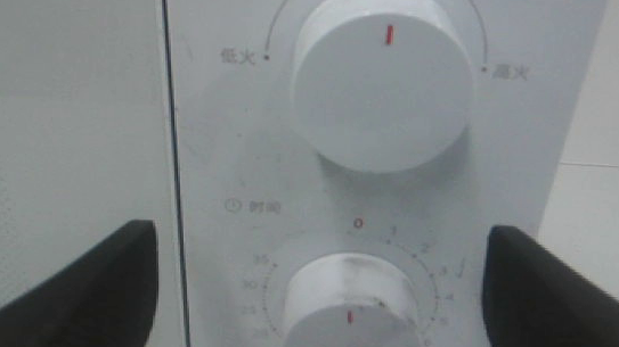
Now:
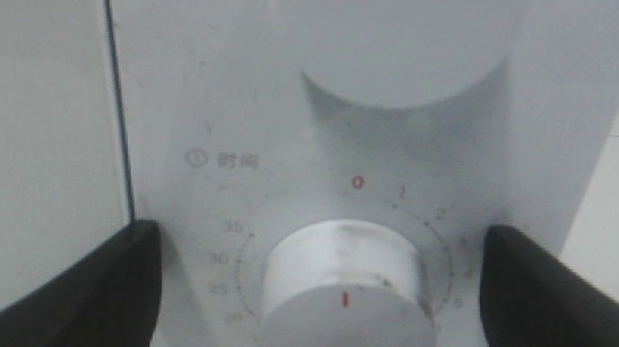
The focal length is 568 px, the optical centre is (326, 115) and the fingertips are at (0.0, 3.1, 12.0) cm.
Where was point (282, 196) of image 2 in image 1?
[299, 234]
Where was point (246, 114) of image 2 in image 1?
[271, 172]
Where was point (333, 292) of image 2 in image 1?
[340, 311]
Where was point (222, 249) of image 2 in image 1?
[252, 277]
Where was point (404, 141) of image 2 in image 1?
[393, 192]
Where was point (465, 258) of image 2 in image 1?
[447, 283]
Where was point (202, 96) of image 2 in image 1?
[238, 158]
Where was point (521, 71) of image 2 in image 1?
[479, 137]
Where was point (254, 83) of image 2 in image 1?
[278, 149]
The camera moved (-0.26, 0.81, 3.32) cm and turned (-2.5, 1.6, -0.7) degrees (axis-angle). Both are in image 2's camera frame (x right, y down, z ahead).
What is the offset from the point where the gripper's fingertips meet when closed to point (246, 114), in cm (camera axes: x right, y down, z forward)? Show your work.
Same point in image 1: (271, 172)
Lens distortion: small
Without the rotation = (271, 172) rotated by (2.5, -1.6, 0.7) degrees = (255, 146)
Disparity in y = 146 - 114 = 32 px
Pixels from centre = 146 - 115 = 31 px
Depth = (focal length × move down - pixels from centre × move ahead) / disparity = (568 × 0.81 - 31 × 3.32) / 32 = (460.08 - 102.92) / 32 = 357.16 / 32 = 11.2 cm
Right of the camera = (x - centre x) × depth / focal length = (246 - 326) × 11.2 / 568 = -1.6 cm
Down from the camera = (y - centre y) × depth / focal length = (114 - 115) × 11.2 / 568 = 0.0 cm
From the fingertips = (right, down, depth) - fingertips = (-1.6, 0.0, 11.2) - (0.0, 3.1, 12.0) = (-1.6, -3.1, -0.8) cm
Would the fingertips close on that exact spot? no
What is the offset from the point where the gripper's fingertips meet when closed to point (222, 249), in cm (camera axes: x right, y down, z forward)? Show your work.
Same point in image 1: (252, 277)
Lens distortion: small
Without the rotation = (252, 277) rotated by (2.5, -1.6, 0.7) degrees = (235, 250)
Disparity in x = 235 - 222 = 13 px
Pixels from centre = 235 - 326 = -91 px
Depth = (focal length × move right - pixels from centre × move ahead) / disparity = (568 × (-0.26) - (-91) × 3.32) / 13 = (-147.68 - (-302.12)) / 13 = 154.44 / 13 = 11.9 cm
Right of the camera = (x - centre x) × depth / focal length = (222 - 326) × 11.9 / 568 = -2.2 cm
Down from the camera = (y - centre y) × depth / focal length = (249 - 115) × 11.9 / 568 = 2.8 cm
From the fingertips = (right, down, depth) - fingertips = (-2.2, 2.8, 11.9) - (0.0, 3.1, 12.0) = (-2.2, -0.3, -0.1) cm
Would the fingertips close on that exact spot? maybe
